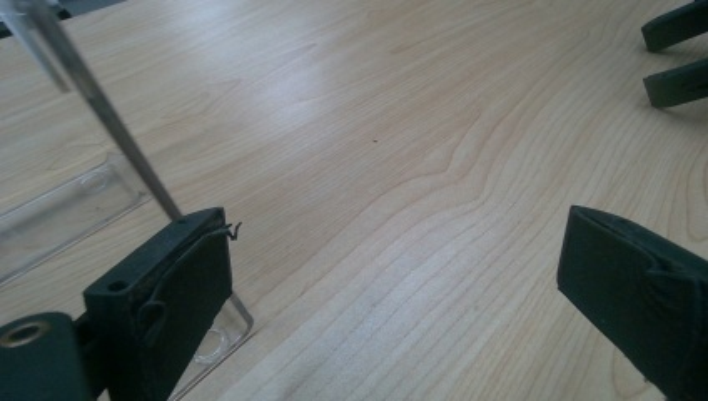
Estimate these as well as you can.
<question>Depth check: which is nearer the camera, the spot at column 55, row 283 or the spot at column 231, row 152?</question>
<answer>the spot at column 55, row 283</answer>
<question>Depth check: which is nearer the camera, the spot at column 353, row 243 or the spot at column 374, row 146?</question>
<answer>the spot at column 353, row 243</answer>
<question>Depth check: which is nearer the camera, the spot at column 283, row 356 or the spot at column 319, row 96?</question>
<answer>the spot at column 283, row 356</answer>
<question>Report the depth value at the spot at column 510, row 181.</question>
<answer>20.5 centimeters</answer>
